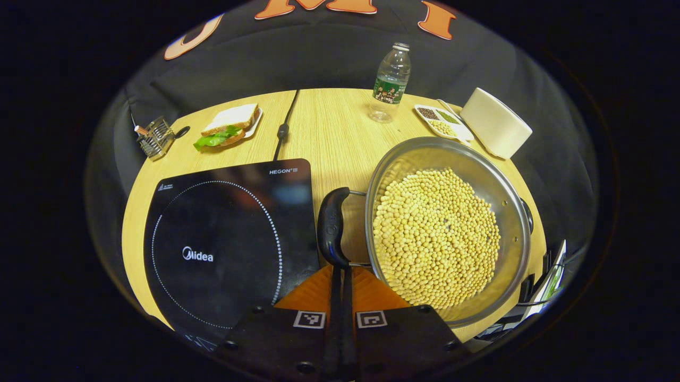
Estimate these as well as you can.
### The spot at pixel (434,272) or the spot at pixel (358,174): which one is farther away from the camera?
spot at pixel (358,174)

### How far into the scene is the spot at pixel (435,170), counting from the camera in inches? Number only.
8.8

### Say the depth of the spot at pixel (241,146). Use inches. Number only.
9.9

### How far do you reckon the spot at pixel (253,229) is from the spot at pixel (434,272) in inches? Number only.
7.9

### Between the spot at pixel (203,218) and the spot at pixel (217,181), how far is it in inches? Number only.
2.1

